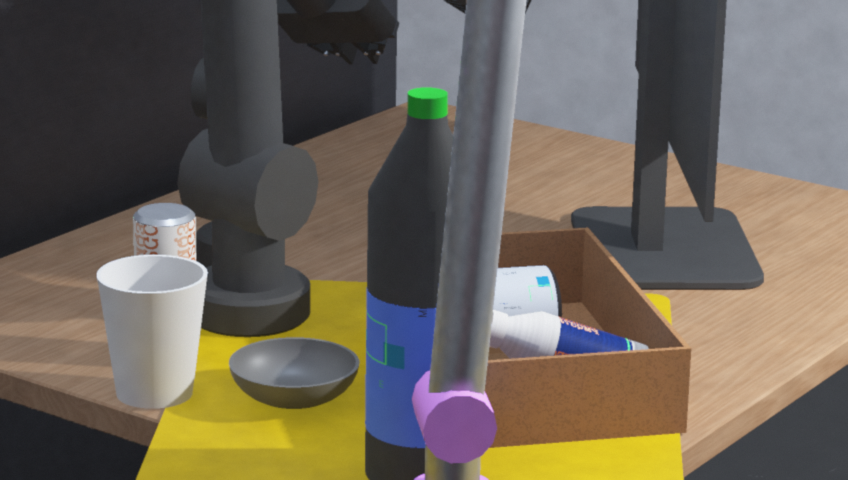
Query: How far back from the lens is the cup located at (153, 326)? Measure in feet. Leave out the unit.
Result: 6.7
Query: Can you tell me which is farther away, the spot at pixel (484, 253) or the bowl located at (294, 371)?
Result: bowl located at (294, 371)
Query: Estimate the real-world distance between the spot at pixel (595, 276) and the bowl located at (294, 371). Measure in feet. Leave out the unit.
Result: 1.0
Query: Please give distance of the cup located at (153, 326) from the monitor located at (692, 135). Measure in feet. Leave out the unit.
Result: 1.8
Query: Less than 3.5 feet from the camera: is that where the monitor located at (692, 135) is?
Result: nope
